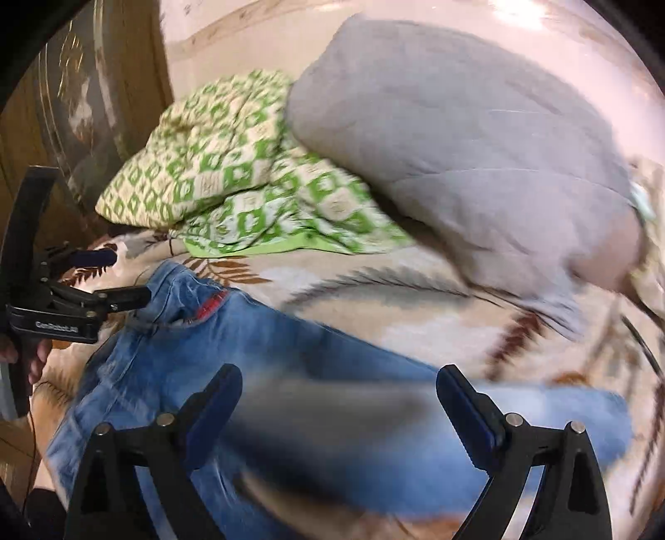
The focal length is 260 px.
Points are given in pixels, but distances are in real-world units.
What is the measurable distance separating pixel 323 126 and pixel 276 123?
0.285 feet

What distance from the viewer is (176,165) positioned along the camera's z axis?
36.3 cm

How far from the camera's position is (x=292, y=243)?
0.340 m

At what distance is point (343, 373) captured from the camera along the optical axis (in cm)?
21.3

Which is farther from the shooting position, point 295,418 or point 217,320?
point 217,320

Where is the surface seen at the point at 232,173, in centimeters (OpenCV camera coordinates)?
(-15.5, -17.7, 33.0)

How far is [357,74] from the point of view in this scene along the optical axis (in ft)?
0.958

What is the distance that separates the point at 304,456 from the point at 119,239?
497mm

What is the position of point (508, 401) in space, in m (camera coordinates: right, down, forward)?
(0.159, 0.101, 0.182)

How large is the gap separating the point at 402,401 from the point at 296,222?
0.892 feet

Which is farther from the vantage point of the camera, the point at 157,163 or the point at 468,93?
the point at 157,163

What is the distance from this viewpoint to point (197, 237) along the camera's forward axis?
1.153 feet

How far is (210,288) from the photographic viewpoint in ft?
0.859

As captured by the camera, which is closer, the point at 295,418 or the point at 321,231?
the point at 295,418

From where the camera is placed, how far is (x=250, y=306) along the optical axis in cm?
25.6

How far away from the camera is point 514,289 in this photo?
263mm

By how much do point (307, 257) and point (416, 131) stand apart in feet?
0.700
